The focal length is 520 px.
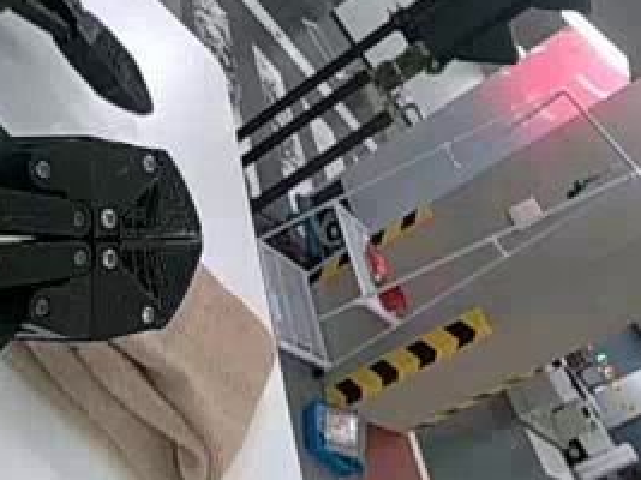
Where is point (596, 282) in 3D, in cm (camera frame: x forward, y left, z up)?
(202.1, -112.8, -17.2)

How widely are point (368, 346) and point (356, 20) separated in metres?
9.55

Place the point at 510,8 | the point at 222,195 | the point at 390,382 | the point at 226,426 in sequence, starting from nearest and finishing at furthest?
the point at 226,426 < the point at 222,195 < the point at 510,8 < the point at 390,382

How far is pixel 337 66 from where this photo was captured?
2.17m

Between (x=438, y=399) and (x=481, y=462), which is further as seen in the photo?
(x=481, y=462)

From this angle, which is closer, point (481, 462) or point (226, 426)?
point (226, 426)

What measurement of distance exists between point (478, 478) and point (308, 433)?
2186 mm

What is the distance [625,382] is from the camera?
10.82 meters

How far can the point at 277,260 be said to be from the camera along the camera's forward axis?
2.49 meters

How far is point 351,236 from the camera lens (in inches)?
89.56

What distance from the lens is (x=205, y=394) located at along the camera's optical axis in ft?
1.20

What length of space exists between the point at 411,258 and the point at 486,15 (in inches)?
42.69

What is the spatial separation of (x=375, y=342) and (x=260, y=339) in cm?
187.6

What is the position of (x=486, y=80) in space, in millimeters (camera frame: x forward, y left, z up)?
(2734, -899, 866)

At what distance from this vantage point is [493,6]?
1958mm

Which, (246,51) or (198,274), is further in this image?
(246,51)

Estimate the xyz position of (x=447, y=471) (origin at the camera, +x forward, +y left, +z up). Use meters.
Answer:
(3.217, -0.804, -1.460)

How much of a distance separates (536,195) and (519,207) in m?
0.09

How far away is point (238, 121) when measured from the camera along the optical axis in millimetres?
3264

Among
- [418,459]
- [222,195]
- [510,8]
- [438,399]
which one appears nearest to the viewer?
[222,195]

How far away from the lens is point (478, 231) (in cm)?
227.1

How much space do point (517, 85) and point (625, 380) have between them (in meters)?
10.74

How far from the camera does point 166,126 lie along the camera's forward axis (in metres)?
0.65
